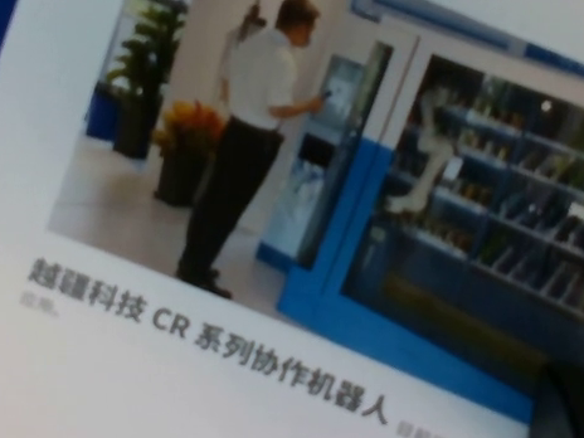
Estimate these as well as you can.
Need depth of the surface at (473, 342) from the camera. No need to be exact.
~12 centimeters
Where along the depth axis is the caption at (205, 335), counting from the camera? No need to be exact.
~12 centimeters
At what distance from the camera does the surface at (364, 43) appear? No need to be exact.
~12 centimeters
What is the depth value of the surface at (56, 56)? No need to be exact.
~12 centimeters
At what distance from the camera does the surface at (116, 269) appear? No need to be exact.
~12 centimeters
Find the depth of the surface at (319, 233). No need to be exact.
~12 centimeters
